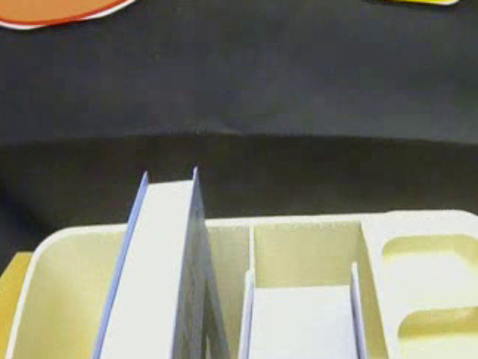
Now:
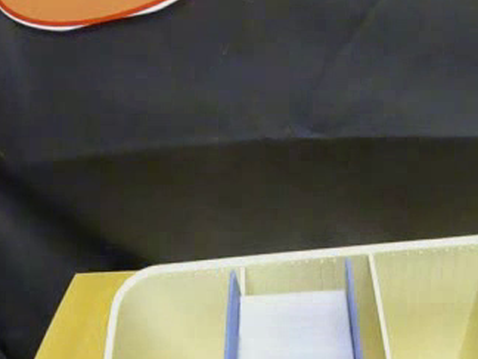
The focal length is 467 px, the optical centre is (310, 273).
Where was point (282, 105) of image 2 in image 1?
[204, 104]
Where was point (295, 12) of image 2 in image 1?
[222, 21]
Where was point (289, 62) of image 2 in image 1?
[213, 66]
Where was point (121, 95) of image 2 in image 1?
[67, 88]
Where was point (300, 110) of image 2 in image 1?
[219, 108]
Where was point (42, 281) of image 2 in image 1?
out of view
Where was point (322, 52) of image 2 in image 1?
[242, 57]
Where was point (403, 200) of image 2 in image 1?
[311, 195]
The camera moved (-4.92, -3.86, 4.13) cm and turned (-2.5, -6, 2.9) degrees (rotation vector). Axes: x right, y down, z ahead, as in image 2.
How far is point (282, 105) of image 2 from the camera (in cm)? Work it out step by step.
Same point in image 1: (204, 104)
Lens distortion: too large to triangulate
Depth: about 42.3 cm
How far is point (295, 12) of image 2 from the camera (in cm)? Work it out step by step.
Same point in image 1: (222, 21)
Lens distortion: too large to triangulate
Depth: about 36.1 cm
